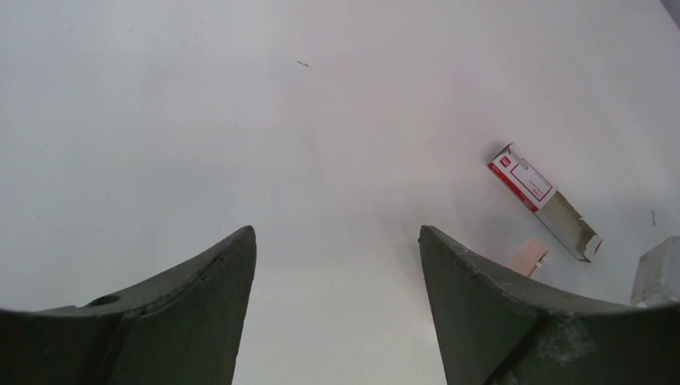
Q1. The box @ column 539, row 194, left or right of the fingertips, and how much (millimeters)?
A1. 202 millimetres right

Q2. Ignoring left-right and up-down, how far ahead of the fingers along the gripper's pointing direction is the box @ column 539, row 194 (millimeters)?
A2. 139 millimetres

